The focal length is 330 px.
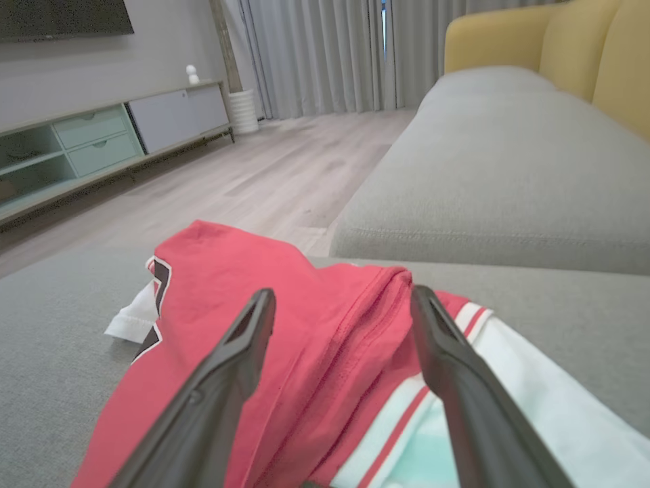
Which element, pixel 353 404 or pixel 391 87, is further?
pixel 391 87

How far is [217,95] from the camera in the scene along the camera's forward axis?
2.721 metres

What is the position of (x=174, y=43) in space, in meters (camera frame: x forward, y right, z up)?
(2.751, -1.177, 1.562)

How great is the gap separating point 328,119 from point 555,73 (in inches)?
82.08

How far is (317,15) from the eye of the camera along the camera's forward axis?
10.545 ft

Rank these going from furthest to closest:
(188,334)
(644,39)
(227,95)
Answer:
1. (227,95)
2. (644,39)
3. (188,334)

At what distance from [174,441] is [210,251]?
0.667ft

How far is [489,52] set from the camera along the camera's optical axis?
2.157 metres

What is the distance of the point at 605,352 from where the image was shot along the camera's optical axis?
0.200 m

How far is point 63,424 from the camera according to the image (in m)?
0.211

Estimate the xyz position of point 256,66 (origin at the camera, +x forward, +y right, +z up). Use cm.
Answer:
(362.0, -70.0, 182.4)

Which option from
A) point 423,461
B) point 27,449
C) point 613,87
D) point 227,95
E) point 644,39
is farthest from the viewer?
point 227,95

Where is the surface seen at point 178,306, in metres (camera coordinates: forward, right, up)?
(0.193, -0.084, -0.036)

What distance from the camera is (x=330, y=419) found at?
0.481 ft

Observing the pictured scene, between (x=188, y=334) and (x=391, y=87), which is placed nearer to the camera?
(x=188, y=334)

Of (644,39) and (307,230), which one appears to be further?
(307,230)

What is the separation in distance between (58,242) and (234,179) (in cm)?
91.7

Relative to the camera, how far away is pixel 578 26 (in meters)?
1.295

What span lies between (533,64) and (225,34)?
2376mm

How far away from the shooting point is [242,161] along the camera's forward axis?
2359 millimetres

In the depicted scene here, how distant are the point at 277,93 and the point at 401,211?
3582mm

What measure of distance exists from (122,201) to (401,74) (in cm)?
258.8

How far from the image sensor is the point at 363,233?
1.621 feet
